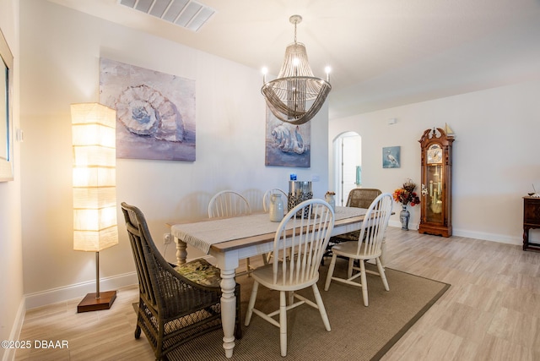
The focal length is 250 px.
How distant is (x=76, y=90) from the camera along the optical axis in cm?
224

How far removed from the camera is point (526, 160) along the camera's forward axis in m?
3.91

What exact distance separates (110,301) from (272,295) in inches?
53.9

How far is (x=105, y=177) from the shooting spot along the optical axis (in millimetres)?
2066

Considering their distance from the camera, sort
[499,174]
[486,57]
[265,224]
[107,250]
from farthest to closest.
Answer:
1. [499,174]
2. [486,57]
3. [107,250]
4. [265,224]

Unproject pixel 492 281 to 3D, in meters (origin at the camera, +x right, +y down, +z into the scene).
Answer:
(2.29, 1.03, 2.60)

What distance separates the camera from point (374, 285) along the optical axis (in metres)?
2.48

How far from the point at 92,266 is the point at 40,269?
1.19ft

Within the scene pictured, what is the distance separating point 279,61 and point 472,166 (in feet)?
12.6

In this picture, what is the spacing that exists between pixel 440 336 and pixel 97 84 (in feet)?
11.2

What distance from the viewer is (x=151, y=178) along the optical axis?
2.62 metres

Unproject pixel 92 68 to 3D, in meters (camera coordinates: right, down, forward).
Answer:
(-1.62, -1.02, 2.31)

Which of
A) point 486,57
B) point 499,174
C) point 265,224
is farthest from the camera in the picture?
point 499,174

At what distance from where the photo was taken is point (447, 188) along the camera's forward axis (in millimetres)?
4465

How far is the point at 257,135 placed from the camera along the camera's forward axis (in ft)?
11.5

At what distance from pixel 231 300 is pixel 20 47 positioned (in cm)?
256

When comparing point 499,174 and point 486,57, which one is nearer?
point 486,57

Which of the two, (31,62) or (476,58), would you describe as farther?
(476,58)

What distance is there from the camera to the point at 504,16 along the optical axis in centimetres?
227

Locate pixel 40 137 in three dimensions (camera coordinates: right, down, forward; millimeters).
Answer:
(-1908, -358, 2104)

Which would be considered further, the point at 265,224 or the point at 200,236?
the point at 265,224

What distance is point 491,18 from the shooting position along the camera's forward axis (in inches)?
90.4

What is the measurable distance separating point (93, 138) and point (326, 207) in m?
1.86
